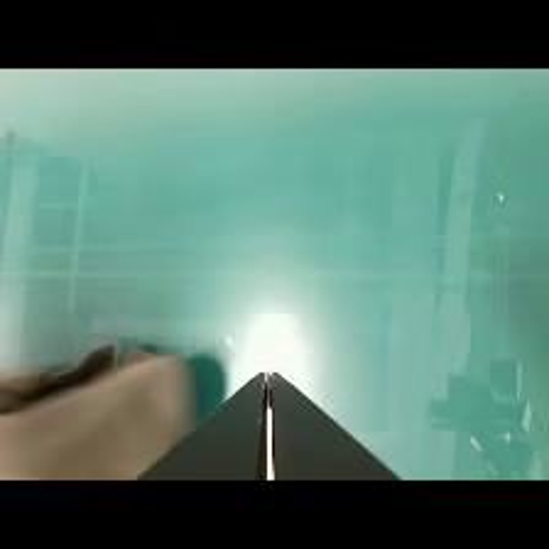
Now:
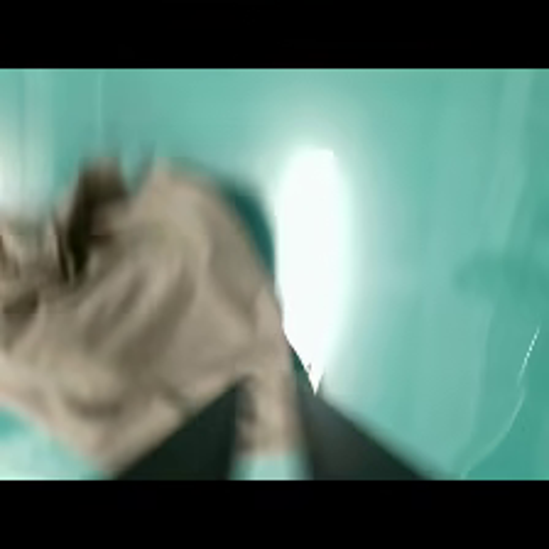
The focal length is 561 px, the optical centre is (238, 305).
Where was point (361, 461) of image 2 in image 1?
on the gripper
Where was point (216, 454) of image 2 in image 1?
on the gripper
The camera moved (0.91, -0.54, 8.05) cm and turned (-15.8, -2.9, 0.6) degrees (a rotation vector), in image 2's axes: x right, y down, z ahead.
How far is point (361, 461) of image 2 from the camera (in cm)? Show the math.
In image 1: it moves with the camera, so can't triangulate
Depth by eye ≈ 10.9 cm
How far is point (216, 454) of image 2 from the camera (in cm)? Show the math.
In image 1: it moves with the camera, so can't triangulate
Depth by eye ≈ 11.3 cm
